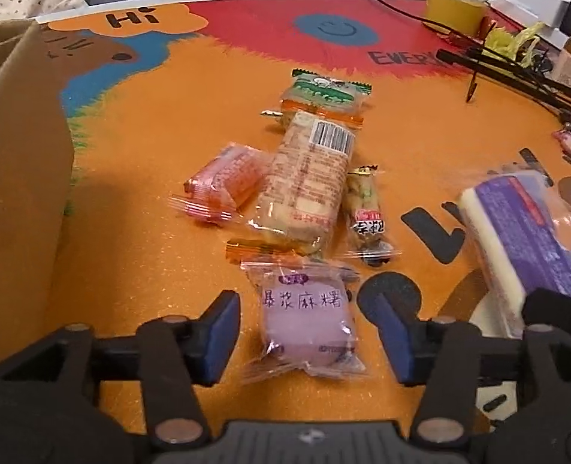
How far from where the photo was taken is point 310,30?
43.7 cm

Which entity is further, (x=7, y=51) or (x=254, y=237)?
(x=254, y=237)

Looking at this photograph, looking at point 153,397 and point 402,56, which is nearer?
point 153,397

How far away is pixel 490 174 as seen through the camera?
307mm

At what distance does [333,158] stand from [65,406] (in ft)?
0.63

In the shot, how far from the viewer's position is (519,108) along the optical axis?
0.40 meters

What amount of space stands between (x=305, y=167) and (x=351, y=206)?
0.105ft

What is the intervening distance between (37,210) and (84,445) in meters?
0.12

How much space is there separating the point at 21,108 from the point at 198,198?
101 millimetres

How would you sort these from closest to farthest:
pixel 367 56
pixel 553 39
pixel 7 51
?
1. pixel 7 51
2. pixel 367 56
3. pixel 553 39

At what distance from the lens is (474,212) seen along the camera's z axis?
214mm

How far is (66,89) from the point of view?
0.30m

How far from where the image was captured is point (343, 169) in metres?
0.23

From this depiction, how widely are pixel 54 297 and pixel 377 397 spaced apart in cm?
15.1

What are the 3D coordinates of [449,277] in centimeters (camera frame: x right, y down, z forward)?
(8.9, 2.6, 23.3)

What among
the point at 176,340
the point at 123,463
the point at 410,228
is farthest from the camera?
the point at 410,228

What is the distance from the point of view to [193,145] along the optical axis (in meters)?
0.28

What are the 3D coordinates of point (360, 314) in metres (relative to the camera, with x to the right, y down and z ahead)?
(0.035, 0.040, 0.209)

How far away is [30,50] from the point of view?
0.469 ft

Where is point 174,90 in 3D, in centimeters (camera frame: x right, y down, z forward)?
(-8.5, -10.5, 31.7)

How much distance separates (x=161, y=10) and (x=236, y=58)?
0.14 metres

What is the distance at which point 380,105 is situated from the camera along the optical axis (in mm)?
349

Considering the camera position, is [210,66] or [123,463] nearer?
[123,463]
